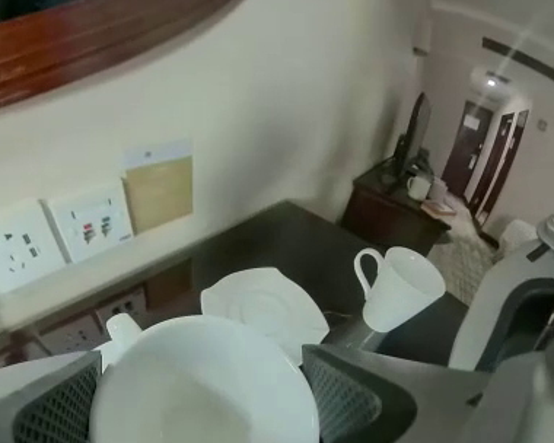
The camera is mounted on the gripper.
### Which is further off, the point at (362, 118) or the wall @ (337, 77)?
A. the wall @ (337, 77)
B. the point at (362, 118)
B

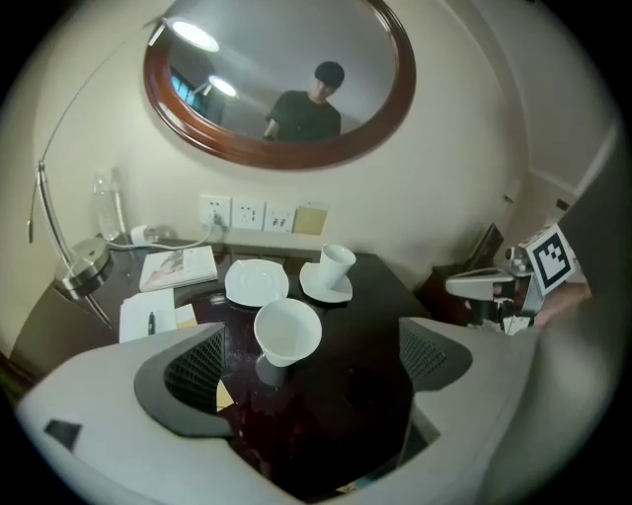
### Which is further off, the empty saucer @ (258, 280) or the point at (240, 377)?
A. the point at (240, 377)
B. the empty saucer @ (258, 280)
B

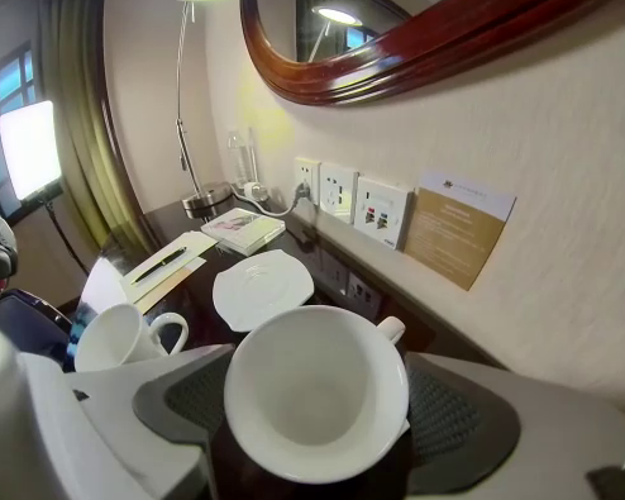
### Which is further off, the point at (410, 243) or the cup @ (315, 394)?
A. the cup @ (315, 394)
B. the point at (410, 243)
B

